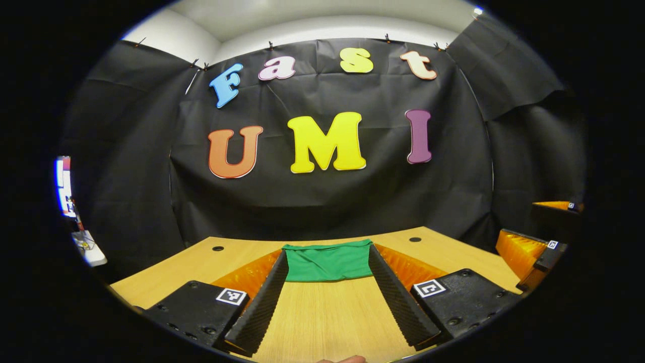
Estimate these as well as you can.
[request] does the camera sit more than 8.3 in from the spot at pixel x=353, y=268
Write 1 for yes and 0 for no.
[reply] 1
[request] Of the two, the spot at pixel x=412, y=149 and the spot at pixel x=248, y=286, which one is farther back? Use a full sentence.
[reply] Of the spot at pixel x=412, y=149 and the spot at pixel x=248, y=286, the more distant from the viewpoint is the spot at pixel x=412, y=149.
[request] I'd like the distance from the camera to the green shirt at pixel x=327, y=260. In inches, please. Use a full sentence.
[reply] From where the picture was taken, the green shirt at pixel x=327, y=260 is about 18.3 in away.
[request] Estimate the camera's range to the spot at pixel x=218, y=191. In inches, please. Use a full sentence.
[reply] The range from the camera to the spot at pixel x=218, y=191 is 26.6 in.
[request] i need the depth for the spot at pixel x=435, y=89
In inches, please. Use a full sentence.
[reply] The camera's distance to the spot at pixel x=435, y=89 comes out to 22.7 in.
[request] How far from the camera would you say the spot at pixel x=277, y=213 is? In inches, please. Use a full sentence.
[reply] From the viewpoint of this photo, the spot at pixel x=277, y=213 is 27.1 in away.
